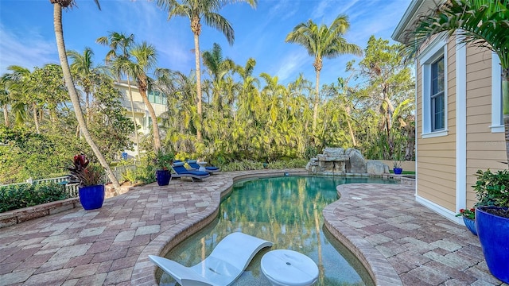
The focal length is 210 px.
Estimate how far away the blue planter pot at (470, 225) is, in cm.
333.0
